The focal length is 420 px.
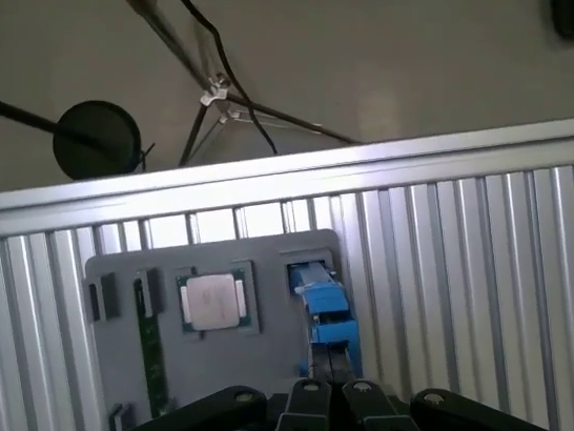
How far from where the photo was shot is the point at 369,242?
0.35 metres

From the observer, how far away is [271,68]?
1.21 meters

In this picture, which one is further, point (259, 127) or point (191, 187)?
point (259, 127)

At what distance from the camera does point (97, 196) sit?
35.2cm

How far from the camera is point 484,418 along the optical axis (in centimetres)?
9.7

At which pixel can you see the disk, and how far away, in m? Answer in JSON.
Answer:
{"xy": [323, 307], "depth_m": 0.187}

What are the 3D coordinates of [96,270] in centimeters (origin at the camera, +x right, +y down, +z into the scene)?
(-15.6, 4.5, 33.8)

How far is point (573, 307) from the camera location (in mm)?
345

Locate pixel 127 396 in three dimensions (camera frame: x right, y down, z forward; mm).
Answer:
(-129, 147, 332)

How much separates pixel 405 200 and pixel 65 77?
119.5cm

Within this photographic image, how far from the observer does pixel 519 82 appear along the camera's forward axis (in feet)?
3.88

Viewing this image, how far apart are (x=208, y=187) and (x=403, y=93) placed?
983 mm

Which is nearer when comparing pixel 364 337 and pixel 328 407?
pixel 328 407

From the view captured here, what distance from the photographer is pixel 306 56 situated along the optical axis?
120.8 centimetres

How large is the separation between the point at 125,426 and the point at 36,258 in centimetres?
15.7

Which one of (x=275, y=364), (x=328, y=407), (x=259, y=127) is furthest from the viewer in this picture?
(x=259, y=127)

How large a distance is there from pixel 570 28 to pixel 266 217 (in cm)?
120.9

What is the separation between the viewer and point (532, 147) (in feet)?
1.17
